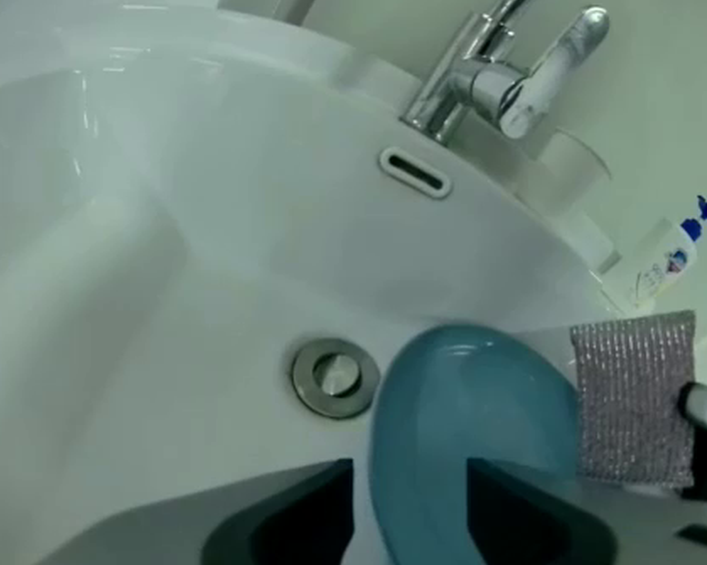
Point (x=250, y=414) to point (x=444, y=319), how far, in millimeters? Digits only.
174
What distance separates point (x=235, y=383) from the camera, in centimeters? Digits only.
15.4
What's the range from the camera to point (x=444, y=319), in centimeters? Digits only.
22.1
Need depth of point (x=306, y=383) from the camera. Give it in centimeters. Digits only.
16.6
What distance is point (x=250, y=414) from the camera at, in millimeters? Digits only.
144
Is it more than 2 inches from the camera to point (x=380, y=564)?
Yes
